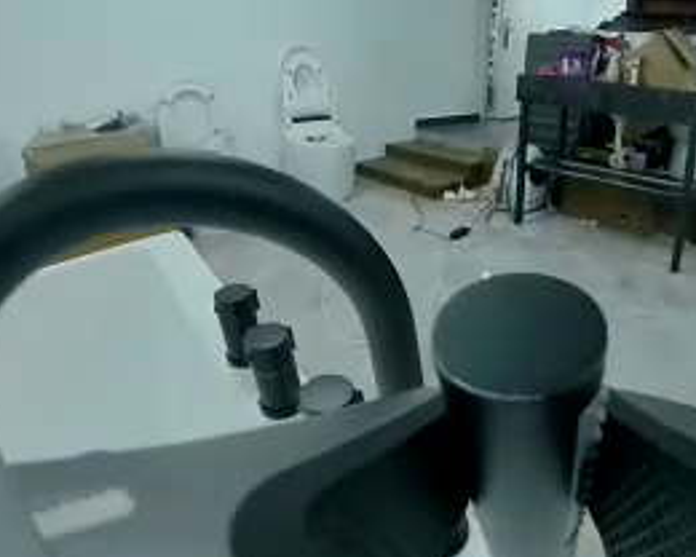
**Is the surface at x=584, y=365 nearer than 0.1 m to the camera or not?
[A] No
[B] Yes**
B

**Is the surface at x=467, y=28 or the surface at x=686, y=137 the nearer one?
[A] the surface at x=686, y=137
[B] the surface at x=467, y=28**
A

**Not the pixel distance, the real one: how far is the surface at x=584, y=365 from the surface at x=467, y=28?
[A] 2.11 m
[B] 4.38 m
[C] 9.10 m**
B

